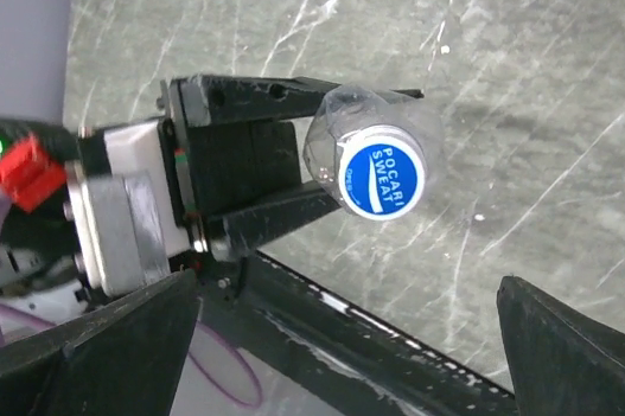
1. i'm wondering: would 10 cm forward leave the fingertips short of the bottle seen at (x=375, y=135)?
No.
2. Does the cap seen at (x=382, y=165) lie more than 2 cm away from the gripper's fingertips in a direct line?
Yes.
3. does the bottle sit more than 3 cm away from the gripper's straight-ahead line?
No.
